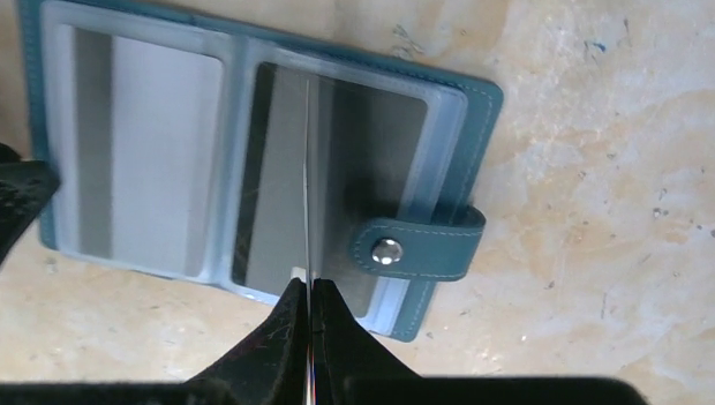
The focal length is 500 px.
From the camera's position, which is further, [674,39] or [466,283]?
[466,283]

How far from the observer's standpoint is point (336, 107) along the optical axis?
155mm

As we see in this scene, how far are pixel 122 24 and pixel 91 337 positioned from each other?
0.15 m

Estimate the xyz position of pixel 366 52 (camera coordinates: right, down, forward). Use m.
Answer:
(0.002, -0.047, 0.159)

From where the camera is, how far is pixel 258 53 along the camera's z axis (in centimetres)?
15.3

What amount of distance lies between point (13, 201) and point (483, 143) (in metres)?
0.16

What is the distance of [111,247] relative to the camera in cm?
18.5

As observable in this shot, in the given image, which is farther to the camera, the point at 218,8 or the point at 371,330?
the point at 371,330

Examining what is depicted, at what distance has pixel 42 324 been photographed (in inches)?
8.82

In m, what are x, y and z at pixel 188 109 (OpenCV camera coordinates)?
(-0.056, -0.031, 0.162)

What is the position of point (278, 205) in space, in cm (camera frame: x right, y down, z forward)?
(-2.7, 0.1, 17.1)

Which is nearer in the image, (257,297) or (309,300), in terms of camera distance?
(309,300)

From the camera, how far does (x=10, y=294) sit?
218 mm

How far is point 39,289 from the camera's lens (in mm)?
215

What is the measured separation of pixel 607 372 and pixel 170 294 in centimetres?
18.3

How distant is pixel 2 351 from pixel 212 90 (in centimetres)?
18.7

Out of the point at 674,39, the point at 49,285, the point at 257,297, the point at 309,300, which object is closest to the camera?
the point at 309,300

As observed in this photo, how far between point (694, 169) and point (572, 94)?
0.157 ft

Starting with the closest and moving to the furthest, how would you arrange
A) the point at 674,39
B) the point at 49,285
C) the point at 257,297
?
the point at 674,39, the point at 257,297, the point at 49,285

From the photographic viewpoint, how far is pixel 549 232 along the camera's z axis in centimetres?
18.0

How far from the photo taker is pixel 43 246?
0.670 feet

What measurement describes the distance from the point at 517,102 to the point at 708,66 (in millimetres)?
54

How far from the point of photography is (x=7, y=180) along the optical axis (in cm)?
15.3
